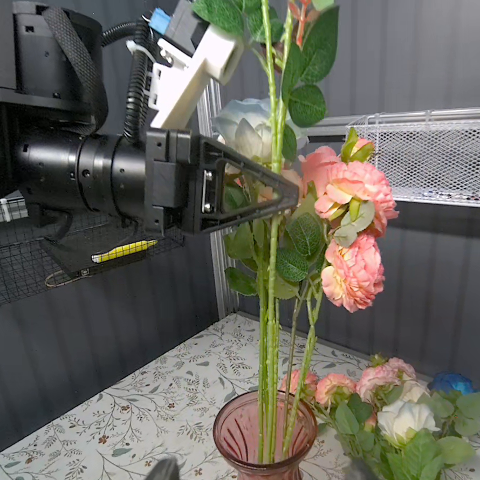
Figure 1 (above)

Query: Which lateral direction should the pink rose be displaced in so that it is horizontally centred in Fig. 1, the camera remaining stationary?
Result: left
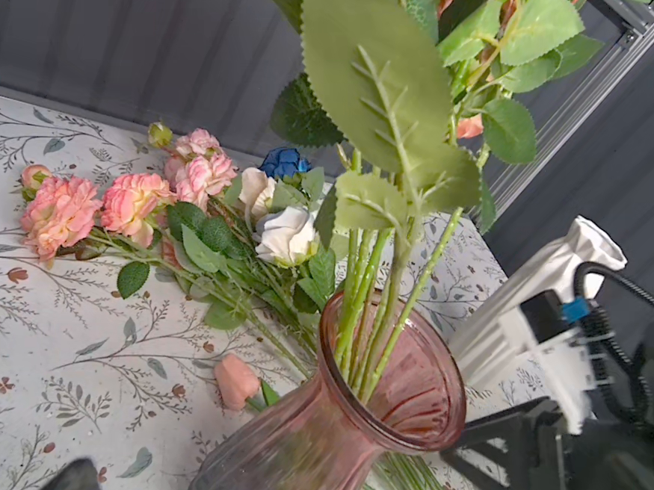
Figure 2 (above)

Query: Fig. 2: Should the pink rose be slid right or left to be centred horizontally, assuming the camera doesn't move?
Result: right
